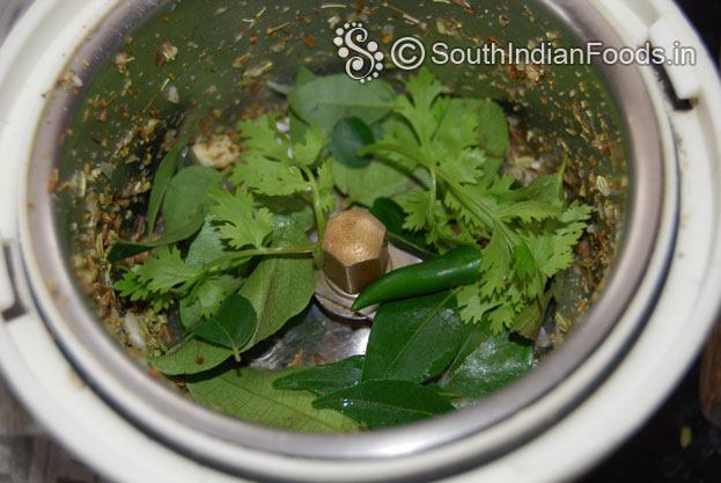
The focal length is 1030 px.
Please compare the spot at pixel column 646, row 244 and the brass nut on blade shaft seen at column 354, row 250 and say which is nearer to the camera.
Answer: The spot at pixel column 646, row 244.
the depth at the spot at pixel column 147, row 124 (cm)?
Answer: 21.2 centimetres.
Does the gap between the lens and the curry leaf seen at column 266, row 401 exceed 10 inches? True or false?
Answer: False.
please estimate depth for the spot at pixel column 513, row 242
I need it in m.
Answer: 0.202 metres.
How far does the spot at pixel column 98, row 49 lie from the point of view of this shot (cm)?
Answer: 18.7 centimetres.
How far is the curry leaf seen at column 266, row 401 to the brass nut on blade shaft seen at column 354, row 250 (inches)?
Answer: 1.3 inches.
